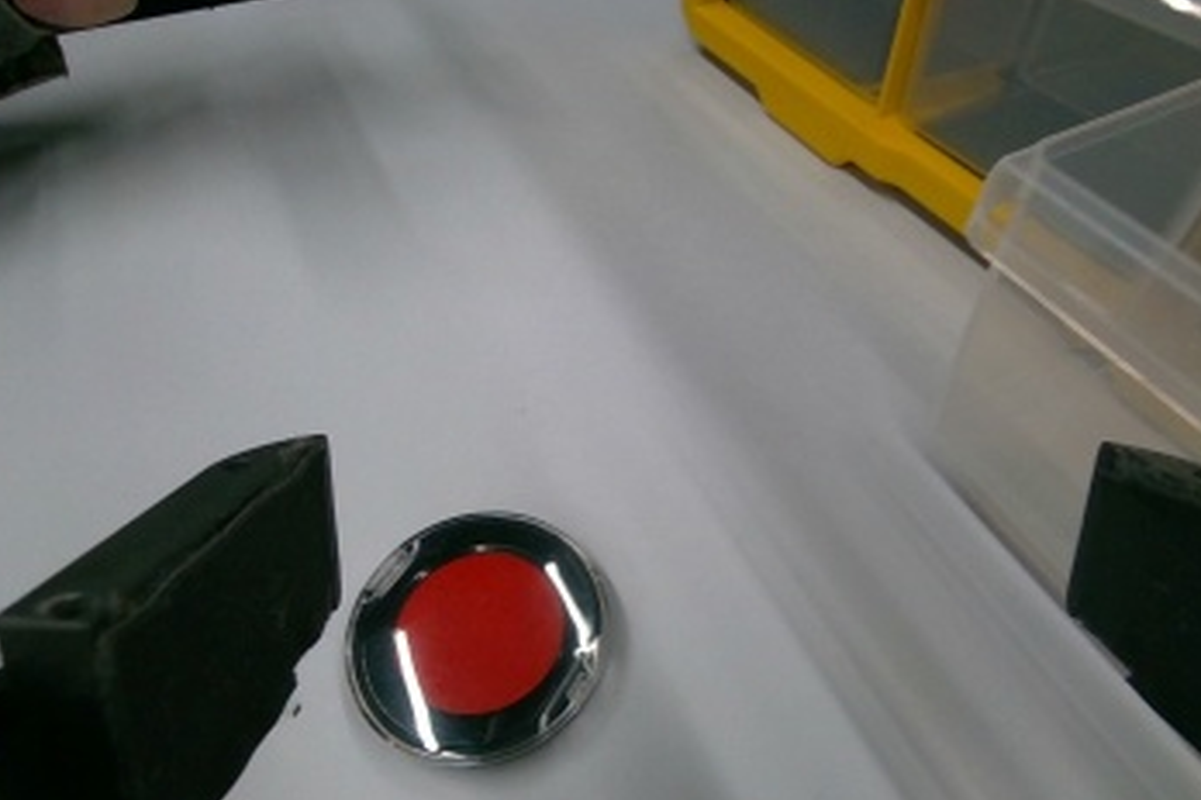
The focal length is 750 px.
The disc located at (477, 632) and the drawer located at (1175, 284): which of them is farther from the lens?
disc
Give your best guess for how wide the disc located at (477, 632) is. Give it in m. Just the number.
0.059
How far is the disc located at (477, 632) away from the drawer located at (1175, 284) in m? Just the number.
0.155
